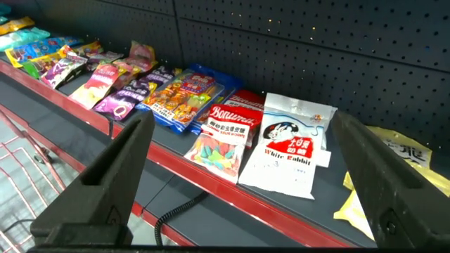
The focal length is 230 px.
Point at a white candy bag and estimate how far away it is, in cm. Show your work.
Position in the image: (278, 171)
Endpoints: (258, 138), (322, 154)
Size in pixels = sqrt((322 - 258)^2 + (154 - 138)^2) = 66 px
Real size: about 12.5 cm
Distance from the camera = focal length * real size / size in pixels = 230 * 12.5 / 66 = 43.6 cm
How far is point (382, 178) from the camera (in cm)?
8.4
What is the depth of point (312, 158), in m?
0.43
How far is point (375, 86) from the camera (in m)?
0.49
